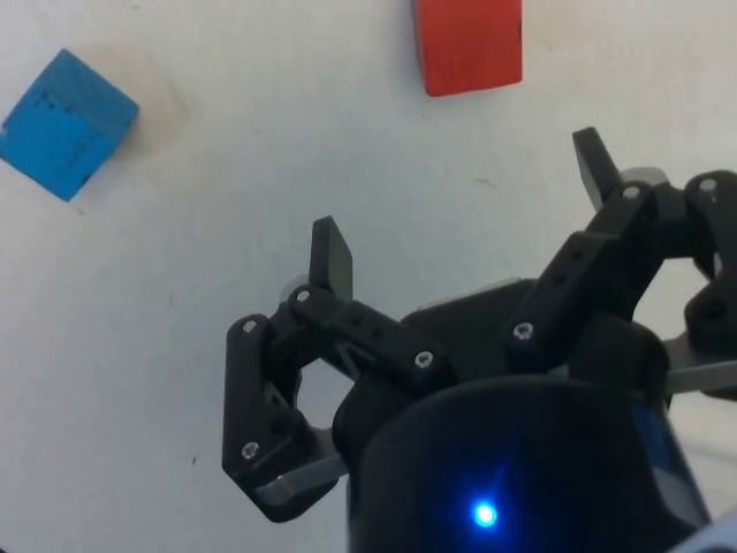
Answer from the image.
Q: Distance of the spot at pixel (91, 285) from the lens?
A: 26 cm
B: 48 cm
A: B: 48 cm
Q: Which object, the spot at pixel (533, 134) or the spot at pixel (8, 355), has more distance to the camera?
A: the spot at pixel (8, 355)
B: the spot at pixel (533, 134)
A: A: the spot at pixel (8, 355)
Q: Tell me how far it is between the spot at pixel (151, 31) and the spot at pixel (218, 93). Round it.
A: 5 cm
